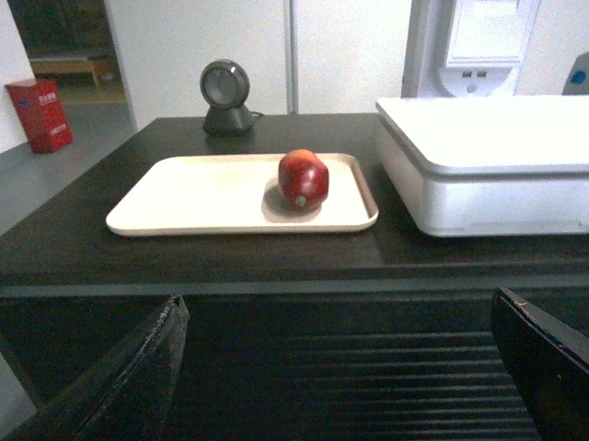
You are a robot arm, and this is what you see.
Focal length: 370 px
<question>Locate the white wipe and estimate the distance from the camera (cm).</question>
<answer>I can't see the white wipe here.</answer>
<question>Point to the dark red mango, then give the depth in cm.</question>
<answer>(303, 179), 40.5cm</answer>
